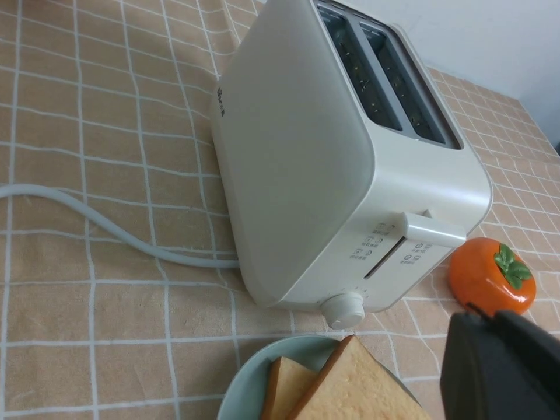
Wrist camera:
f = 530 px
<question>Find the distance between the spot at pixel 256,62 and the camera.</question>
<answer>The spot at pixel 256,62 appears at a camera distance of 41.7 centimeters.</answer>
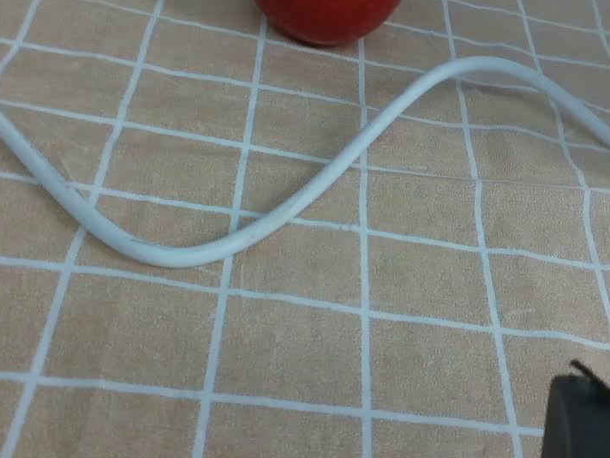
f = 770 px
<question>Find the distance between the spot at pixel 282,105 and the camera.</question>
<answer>The spot at pixel 282,105 appears at a camera distance of 32.0 centimeters.</answer>
